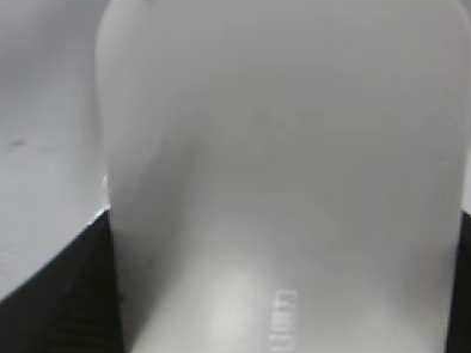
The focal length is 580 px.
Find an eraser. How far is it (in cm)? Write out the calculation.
Pixel: (286, 157)
Opposite edges: (109, 195), (460, 195)
Apparent size = 460 - 109 = 351 px
True size ≈ 6.0 cm
Distance from the camera = focal length · true size / apparent size = 580 · 6.0 / 351 = 9.9 cm
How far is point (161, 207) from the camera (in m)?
0.100
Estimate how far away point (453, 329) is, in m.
0.106
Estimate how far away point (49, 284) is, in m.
0.086
